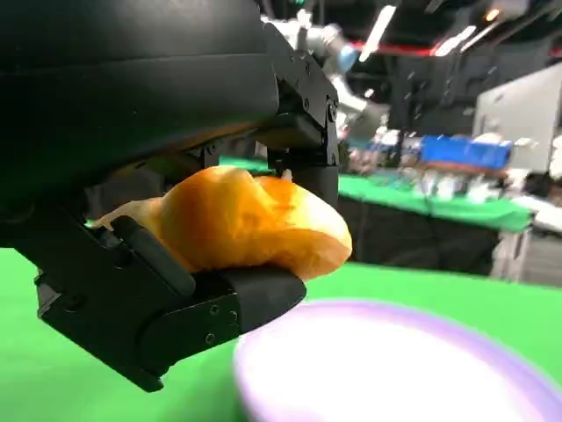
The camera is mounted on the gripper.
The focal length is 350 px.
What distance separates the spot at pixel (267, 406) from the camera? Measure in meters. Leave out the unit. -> 0.196
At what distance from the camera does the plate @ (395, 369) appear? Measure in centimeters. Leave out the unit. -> 25.5
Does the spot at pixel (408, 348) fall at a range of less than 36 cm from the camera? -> Yes.
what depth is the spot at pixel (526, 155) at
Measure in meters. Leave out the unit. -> 1.206
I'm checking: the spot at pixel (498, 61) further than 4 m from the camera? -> No.
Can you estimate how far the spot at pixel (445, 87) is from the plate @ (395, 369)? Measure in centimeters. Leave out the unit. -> 229.0
